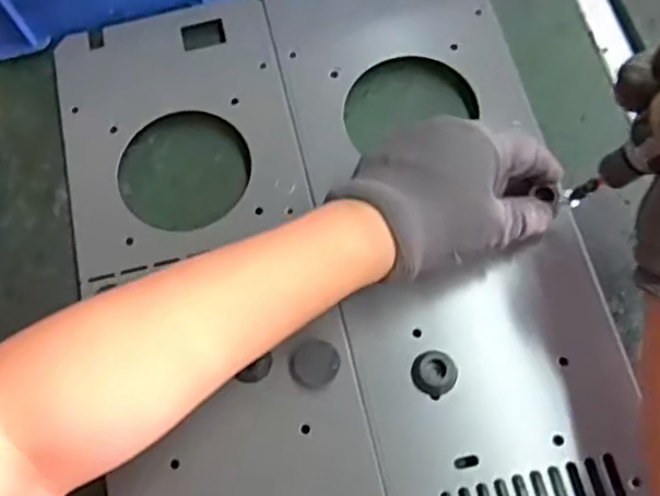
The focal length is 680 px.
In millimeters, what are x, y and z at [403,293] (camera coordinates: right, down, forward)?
(43, 27, 402)

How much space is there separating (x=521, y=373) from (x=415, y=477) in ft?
0.28

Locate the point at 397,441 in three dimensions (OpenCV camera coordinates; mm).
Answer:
(37, 108, 379)

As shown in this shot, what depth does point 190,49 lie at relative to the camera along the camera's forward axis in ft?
1.55

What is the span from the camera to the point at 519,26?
1.589 ft

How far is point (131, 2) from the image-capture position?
477 mm

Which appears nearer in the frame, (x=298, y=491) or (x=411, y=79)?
(x=298, y=491)

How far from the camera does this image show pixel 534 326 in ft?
1.31

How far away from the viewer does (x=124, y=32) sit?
1.572ft

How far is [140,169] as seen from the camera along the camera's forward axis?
17.90 inches

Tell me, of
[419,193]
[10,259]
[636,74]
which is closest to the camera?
[636,74]

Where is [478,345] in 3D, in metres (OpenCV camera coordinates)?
(0.085, 0.057, 0.394)

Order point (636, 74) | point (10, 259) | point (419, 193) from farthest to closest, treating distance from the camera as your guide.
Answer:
point (10, 259) → point (419, 193) → point (636, 74)

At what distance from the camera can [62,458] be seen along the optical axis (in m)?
0.29

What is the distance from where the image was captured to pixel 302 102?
0.45 m

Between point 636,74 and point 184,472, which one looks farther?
point 184,472

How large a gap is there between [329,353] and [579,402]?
0.466 ft

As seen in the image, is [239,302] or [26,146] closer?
[239,302]

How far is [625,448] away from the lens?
371mm

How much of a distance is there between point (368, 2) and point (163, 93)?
0.16 metres

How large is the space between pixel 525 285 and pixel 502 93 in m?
0.13

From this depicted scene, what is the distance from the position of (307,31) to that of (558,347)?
26.5 centimetres
